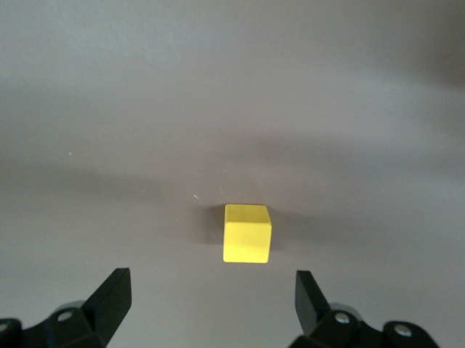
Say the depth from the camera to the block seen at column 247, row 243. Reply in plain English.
Its depth is about 30.0 centimetres.
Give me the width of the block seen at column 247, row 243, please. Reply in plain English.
It measures about 5.1 centimetres.
